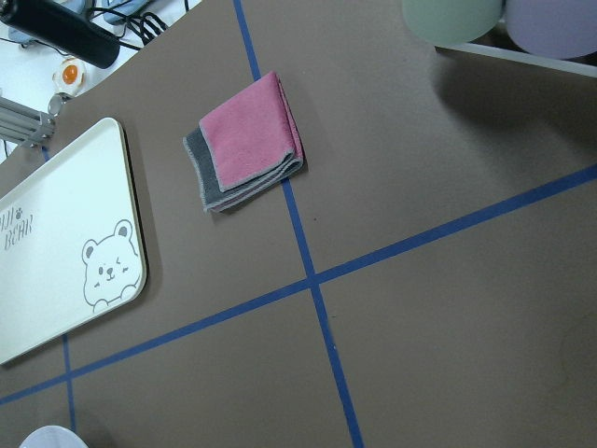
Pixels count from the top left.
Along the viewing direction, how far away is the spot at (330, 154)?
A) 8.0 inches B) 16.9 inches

B

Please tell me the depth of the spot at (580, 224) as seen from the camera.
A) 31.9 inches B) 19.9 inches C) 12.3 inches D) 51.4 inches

C

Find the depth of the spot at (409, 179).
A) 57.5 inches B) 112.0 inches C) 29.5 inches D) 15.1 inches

D

